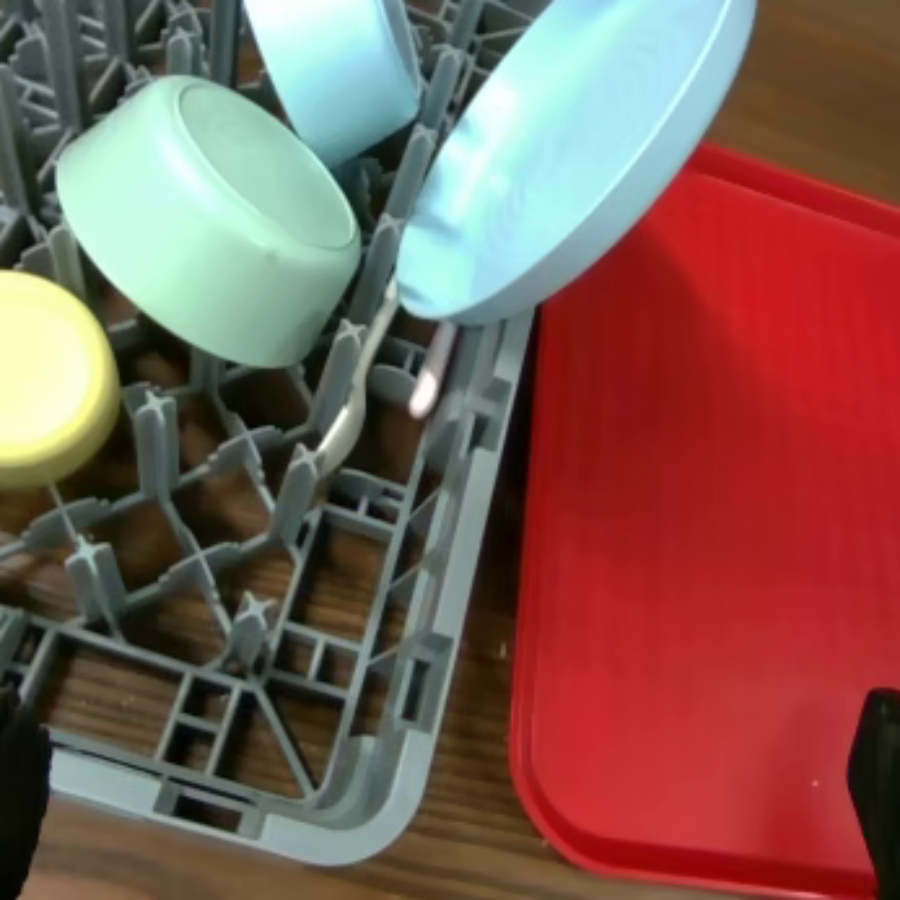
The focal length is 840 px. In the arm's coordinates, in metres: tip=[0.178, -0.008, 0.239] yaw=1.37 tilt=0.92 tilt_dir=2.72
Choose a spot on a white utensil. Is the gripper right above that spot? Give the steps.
White utensil: pixel (343, 418)
Where the gripper would land: (268, 792)
Offset right in the image ~ 0.014 m
Offset up in the image ~ 0.136 m
Image right, in the arm's axes = (cos(yaw), sin(yaw)) = (cos(1.37), sin(1.37)) = (0.199, 0.980)
Image up, in the arm's axes = (-sin(yaw), cos(yaw)) = (-0.980, 0.199)
Move = offset right * image right + offset up * image up = 0.014 * (0.199, 0.980) + 0.136 * (-0.980, 0.199) = (-0.130, 0.041) m
Goal = tip + move = (0.178, -0.008) + (-0.130, 0.041) = (0.048, 0.033) m
Length of the move = sqrt((-0.130)**2 + 0.041**2) = 0.136 m
Lined up (within 0.02 m)? 0.136 >= 0.02, so no
